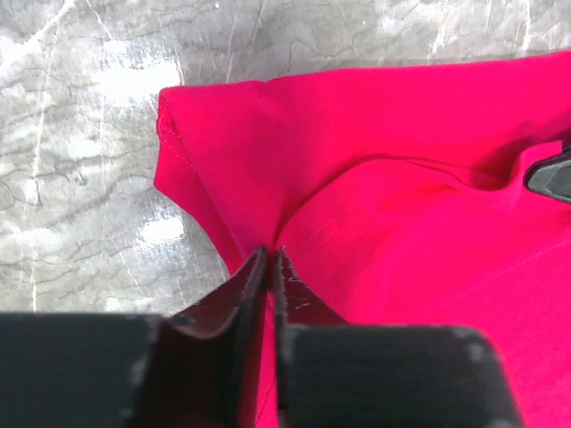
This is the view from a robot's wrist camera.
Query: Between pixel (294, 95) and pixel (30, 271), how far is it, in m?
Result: They're about 0.143 metres apart.
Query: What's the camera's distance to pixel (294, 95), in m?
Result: Roughly 0.141 metres.
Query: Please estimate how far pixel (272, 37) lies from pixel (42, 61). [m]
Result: I'd say 0.089 metres.
